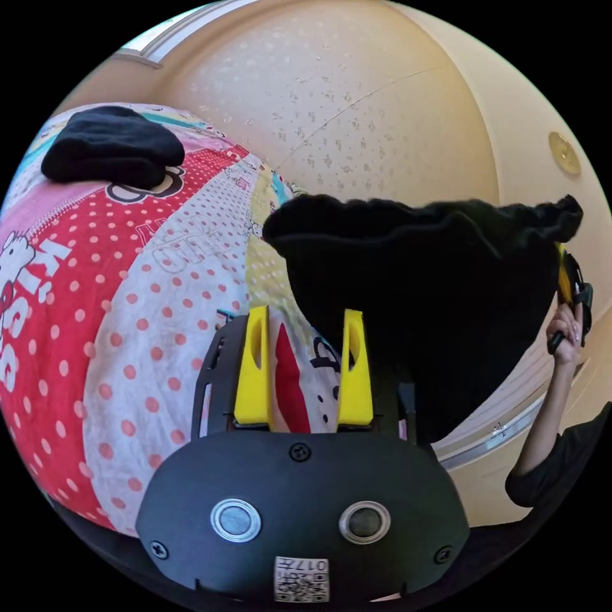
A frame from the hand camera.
Question: What's the additional depth of the surface at (178, 330) compared with the surface at (356, 377), in metres?
Answer: 0.038

Question: How far away from the viewer does the surface at (183, 378) sit, in metres?
Answer: 0.099

Question: i need the depth for the surface at (433, 177)
Report lengths in metres.
Answer: 1.235

Question: Please tell me the depth of the surface at (358, 195) as seen from the camera. Report lengths in metres.
Answer: 1.381

Question: What's the 3D distance the surface at (358, 195) to the surface at (368, 442), in metres?
Answer: 1.778

